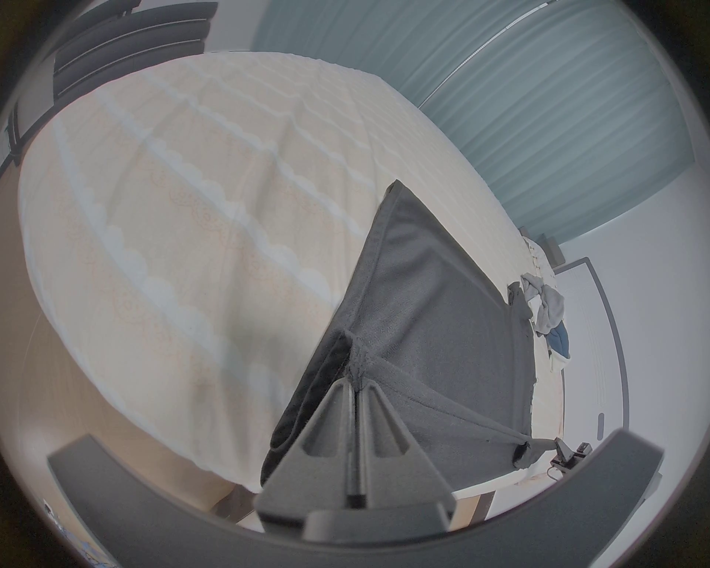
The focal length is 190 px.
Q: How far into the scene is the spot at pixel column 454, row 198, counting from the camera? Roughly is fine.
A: 40 cm
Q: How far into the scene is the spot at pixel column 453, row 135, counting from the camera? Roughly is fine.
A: 110 cm
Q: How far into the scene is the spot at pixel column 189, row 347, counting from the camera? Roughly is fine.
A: 8 cm
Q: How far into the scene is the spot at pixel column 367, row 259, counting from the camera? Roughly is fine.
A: 17 cm
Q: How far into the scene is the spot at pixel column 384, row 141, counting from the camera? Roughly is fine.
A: 31 cm
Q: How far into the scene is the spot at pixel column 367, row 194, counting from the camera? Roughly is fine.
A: 22 cm
